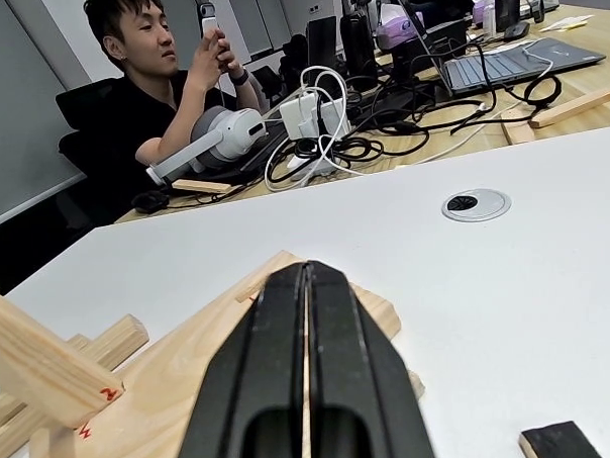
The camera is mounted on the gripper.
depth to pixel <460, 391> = 16.5 centimetres
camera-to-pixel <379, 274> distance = 26.6 centimetres
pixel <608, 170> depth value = 27.9 centimetres
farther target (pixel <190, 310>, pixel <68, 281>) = pixel <68, 281>
